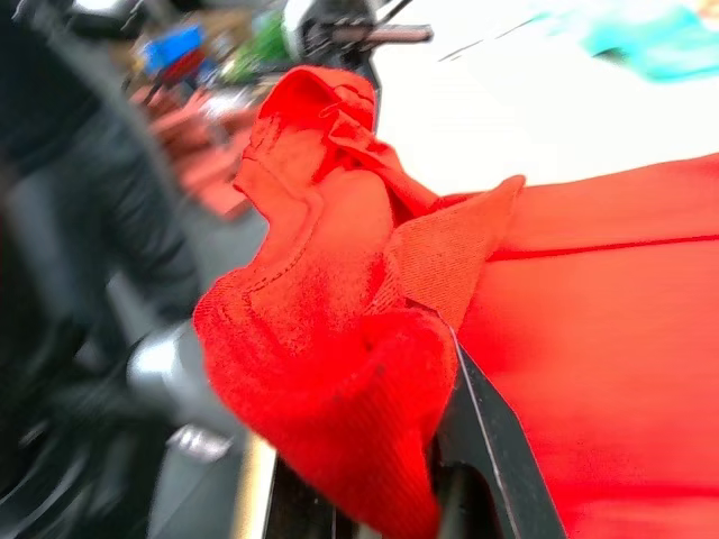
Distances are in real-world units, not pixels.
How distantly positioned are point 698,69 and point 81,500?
0.55 meters

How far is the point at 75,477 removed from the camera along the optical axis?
0.28 m

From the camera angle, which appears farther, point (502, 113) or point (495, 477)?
point (502, 113)

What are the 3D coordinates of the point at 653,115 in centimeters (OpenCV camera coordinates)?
(22.1, -11.3, 32.7)

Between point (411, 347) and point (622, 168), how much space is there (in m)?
0.29

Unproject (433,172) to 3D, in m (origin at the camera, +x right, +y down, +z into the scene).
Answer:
(0.058, -0.073, 0.346)

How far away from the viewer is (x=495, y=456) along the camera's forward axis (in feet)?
0.20

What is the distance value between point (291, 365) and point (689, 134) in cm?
35.0

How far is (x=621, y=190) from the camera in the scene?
0.27 m

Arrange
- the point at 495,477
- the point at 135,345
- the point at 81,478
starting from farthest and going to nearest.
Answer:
1. the point at 135,345
2. the point at 81,478
3. the point at 495,477

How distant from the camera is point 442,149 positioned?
367mm

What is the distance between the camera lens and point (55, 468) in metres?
0.28

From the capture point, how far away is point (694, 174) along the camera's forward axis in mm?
261

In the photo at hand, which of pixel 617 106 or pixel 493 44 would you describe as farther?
pixel 493 44

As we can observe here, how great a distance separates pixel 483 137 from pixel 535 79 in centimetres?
10.6

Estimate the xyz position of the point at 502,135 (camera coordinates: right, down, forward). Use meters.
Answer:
(0.117, -0.107, 0.358)

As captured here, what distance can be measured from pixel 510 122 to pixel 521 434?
35.1 centimetres

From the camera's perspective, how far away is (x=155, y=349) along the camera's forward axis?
386mm

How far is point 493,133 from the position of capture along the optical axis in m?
0.36

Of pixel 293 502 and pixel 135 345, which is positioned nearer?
pixel 293 502

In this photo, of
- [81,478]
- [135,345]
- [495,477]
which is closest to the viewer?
[495,477]

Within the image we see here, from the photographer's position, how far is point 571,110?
1.178ft

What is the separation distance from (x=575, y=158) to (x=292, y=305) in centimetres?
30.0
